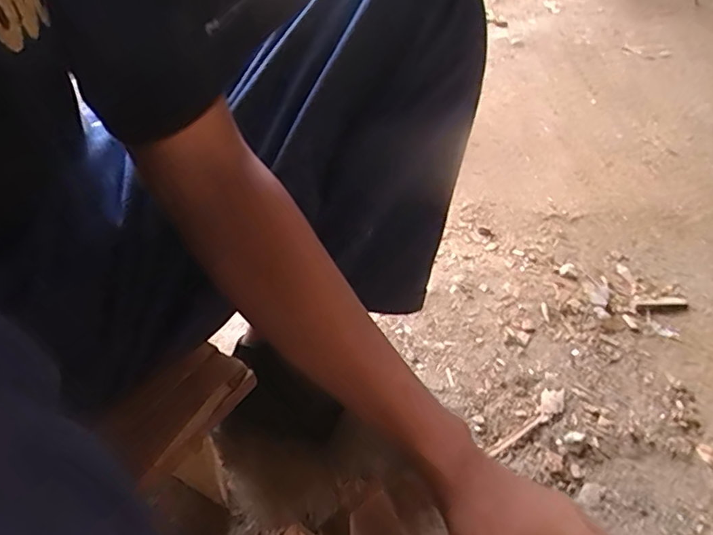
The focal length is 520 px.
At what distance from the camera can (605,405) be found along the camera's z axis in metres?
0.609

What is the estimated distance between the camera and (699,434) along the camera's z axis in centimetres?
58.5

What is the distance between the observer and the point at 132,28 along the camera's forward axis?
1.104ft

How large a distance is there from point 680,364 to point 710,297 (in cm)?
16.9

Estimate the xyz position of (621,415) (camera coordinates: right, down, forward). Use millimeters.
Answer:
(322, 179, 600)

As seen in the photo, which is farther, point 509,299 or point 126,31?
point 509,299

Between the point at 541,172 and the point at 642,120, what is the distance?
0.396 meters

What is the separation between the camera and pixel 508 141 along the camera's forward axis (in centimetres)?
105.4

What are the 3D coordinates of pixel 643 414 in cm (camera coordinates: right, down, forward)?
(34.9, 17.9, 59.9)

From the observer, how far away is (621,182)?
3.177 feet

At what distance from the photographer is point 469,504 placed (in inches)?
11.46

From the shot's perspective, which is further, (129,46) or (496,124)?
(496,124)

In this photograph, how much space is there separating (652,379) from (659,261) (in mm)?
247

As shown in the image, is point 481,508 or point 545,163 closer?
point 481,508

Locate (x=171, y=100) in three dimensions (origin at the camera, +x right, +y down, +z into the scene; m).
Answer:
(-0.121, -0.110, 0.353)

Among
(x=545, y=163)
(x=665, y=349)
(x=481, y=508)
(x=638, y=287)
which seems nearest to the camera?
(x=481, y=508)

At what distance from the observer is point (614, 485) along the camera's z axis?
1.783 ft

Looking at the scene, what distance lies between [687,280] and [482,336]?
37.6cm

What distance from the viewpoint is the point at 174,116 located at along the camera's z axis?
351 millimetres

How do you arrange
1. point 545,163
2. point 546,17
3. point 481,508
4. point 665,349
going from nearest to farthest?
point 481,508, point 665,349, point 545,163, point 546,17

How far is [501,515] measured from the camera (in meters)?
0.289

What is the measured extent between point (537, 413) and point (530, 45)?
1.215 metres

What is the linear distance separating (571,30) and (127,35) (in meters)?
1.584
